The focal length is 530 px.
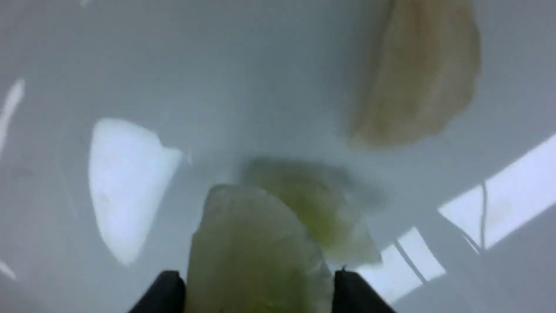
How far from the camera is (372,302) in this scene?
0.10 m

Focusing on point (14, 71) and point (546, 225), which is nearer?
point (14, 71)

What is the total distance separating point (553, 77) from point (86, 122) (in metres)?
0.13

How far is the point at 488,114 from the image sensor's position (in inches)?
6.05

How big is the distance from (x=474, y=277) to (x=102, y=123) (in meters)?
0.12

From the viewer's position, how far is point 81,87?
134mm

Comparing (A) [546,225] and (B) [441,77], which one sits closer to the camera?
(B) [441,77]

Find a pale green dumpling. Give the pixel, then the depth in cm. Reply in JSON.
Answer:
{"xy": [256, 290], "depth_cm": 10.2}

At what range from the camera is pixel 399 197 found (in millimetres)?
161

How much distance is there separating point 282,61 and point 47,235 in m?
0.08

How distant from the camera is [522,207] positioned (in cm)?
16.7

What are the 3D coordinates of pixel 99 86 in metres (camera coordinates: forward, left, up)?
(0.136, 0.046, 0.018)

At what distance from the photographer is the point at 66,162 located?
5.57 inches

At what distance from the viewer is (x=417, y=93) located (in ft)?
0.45

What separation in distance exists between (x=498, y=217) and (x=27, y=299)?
145 millimetres

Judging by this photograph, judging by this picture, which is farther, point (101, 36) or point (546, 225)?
point (546, 225)

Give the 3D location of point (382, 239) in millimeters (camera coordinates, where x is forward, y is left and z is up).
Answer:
(165, -32, -26)

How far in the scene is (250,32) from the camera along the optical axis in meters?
0.14

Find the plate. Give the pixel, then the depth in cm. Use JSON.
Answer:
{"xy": [221, 50], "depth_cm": 13.8}
